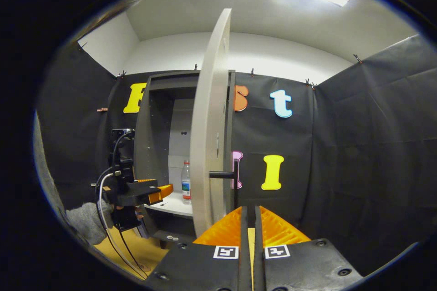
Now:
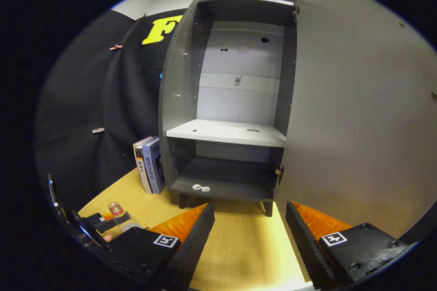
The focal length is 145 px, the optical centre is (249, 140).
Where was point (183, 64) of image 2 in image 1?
[149, 153]
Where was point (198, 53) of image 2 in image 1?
[162, 136]
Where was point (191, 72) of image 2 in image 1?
[157, 156]
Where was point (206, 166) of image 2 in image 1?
[179, 224]
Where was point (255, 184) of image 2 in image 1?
hidden
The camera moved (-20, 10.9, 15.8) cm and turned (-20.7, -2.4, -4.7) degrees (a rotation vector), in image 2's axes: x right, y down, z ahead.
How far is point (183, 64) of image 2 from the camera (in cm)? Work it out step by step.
Match in image 1: (149, 153)
Lens distortion: too large to triangulate
Depth by eye ≈ 37.1 cm
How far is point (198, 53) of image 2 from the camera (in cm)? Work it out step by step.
Match in image 1: (162, 136)
Lens distortion: too large to triangulate
Depth by eye ≈ 45.3 cm
